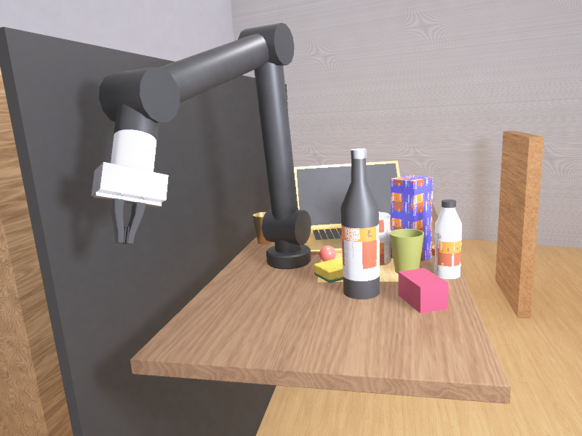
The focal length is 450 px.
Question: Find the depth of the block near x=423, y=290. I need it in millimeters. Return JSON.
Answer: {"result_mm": 827}

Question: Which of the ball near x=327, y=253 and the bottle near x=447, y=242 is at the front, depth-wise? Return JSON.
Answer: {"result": "bottle"}

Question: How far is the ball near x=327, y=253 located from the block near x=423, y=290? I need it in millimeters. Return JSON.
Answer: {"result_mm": 335}

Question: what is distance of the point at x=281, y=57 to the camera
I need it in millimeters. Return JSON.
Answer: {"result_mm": 975}

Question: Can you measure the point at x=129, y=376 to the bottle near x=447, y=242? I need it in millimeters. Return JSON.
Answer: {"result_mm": 731}

